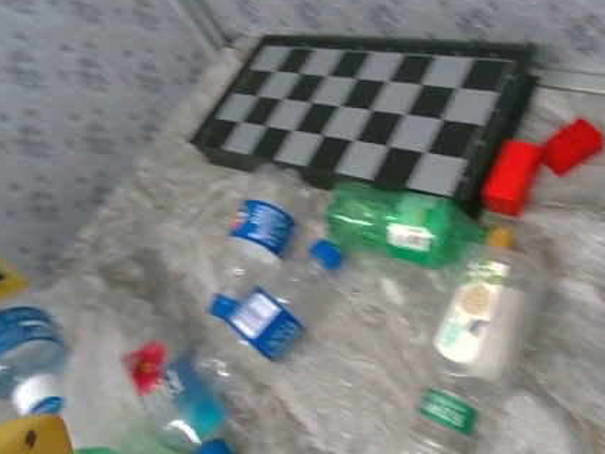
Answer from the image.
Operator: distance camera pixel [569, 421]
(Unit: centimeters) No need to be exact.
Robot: 38 centimeters
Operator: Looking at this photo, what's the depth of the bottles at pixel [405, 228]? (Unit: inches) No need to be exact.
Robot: 18 inches
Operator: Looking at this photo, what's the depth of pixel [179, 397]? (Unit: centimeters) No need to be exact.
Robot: 47 centimeters
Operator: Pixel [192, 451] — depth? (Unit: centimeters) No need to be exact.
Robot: 48 centimeters
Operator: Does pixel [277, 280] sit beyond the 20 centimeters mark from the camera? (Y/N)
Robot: Y
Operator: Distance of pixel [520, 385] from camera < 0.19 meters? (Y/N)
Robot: N
